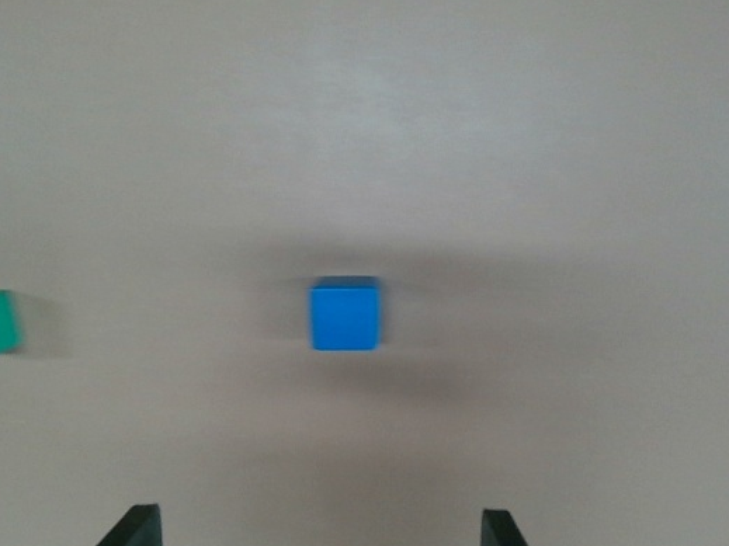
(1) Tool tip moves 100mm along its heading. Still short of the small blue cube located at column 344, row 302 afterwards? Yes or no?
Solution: Yes.
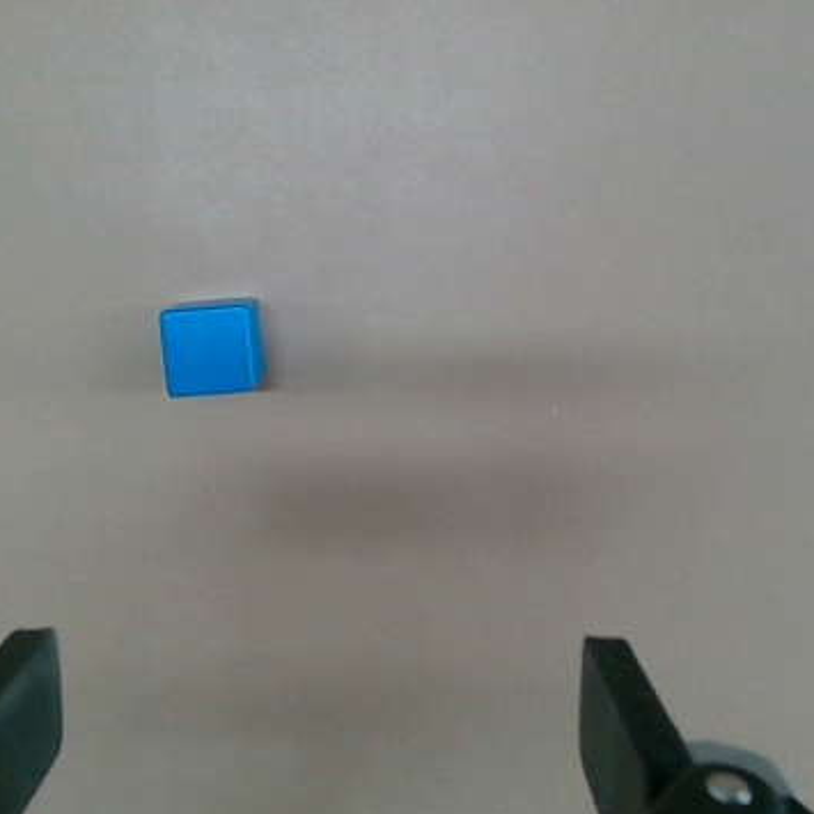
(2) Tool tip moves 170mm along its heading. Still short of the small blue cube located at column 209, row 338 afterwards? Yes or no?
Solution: Yes.
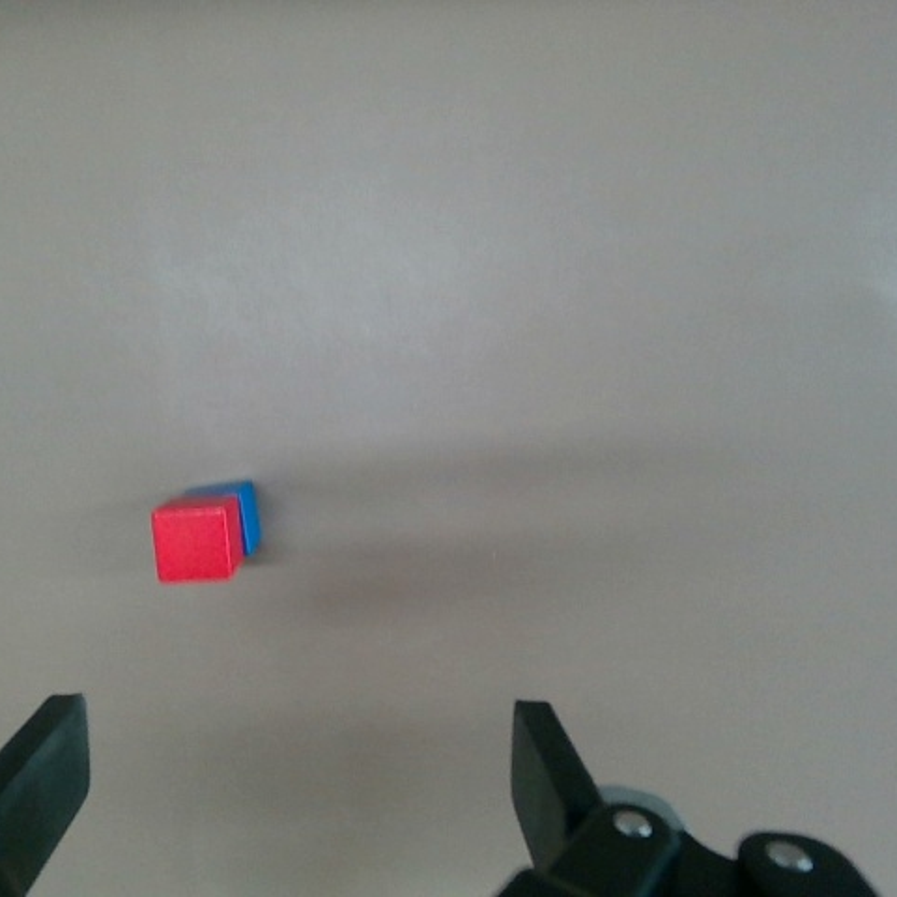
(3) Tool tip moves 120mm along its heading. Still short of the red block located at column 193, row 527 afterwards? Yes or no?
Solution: Yes.
